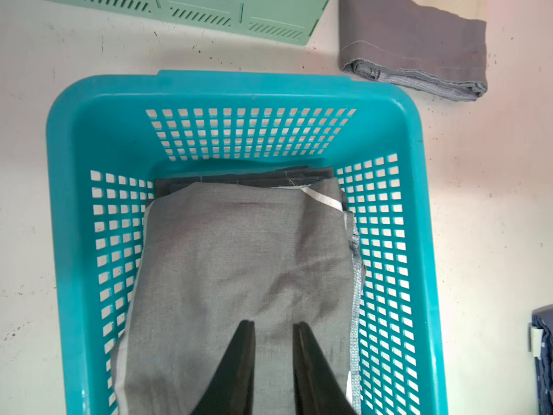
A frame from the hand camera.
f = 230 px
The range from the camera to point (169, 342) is 17 cm.
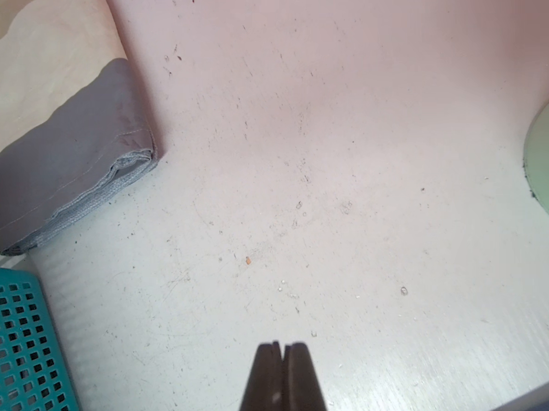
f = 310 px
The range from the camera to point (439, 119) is 23 cm.
